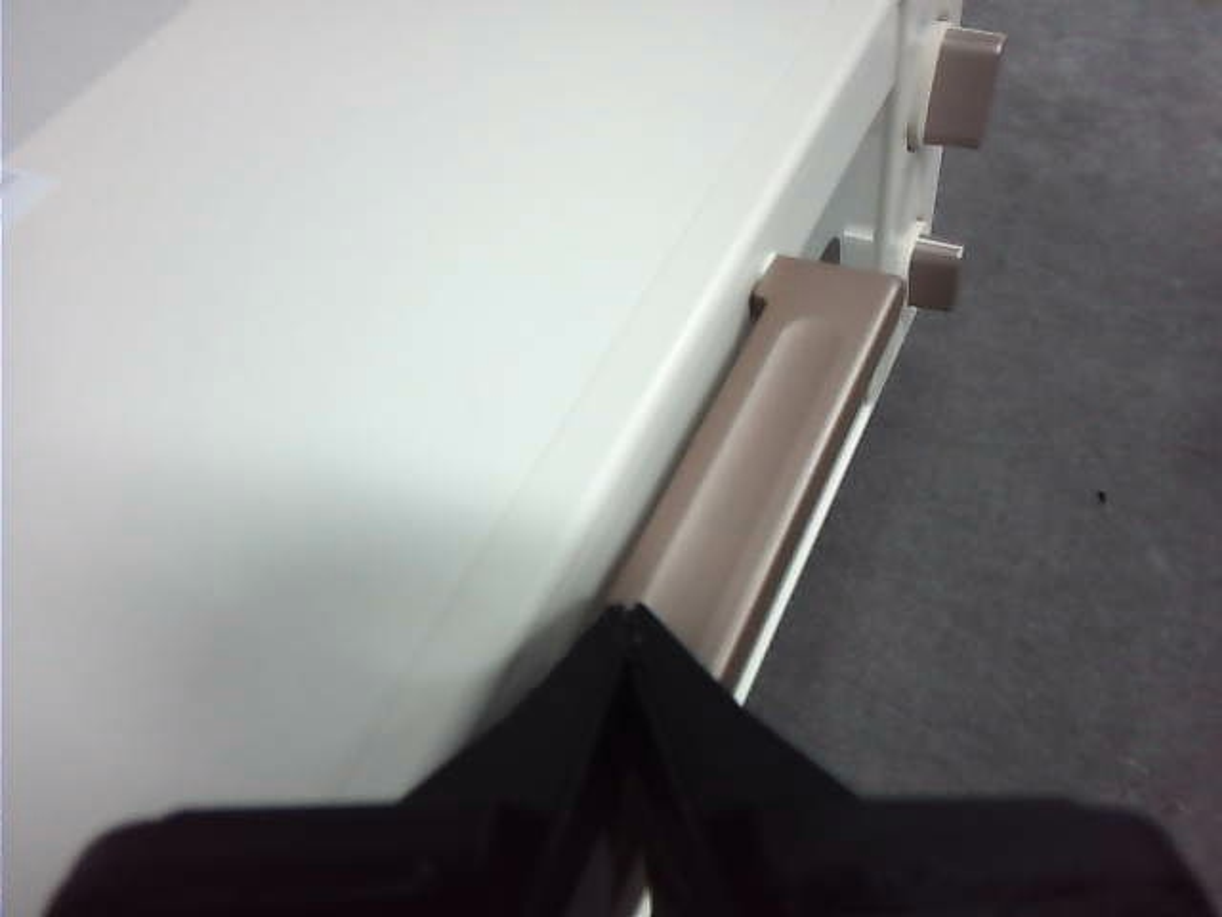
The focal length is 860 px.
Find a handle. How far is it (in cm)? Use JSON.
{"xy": [707, 562], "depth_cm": 13.8}
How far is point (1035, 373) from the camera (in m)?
0.378
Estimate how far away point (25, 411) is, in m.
0.164
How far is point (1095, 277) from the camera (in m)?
0.401
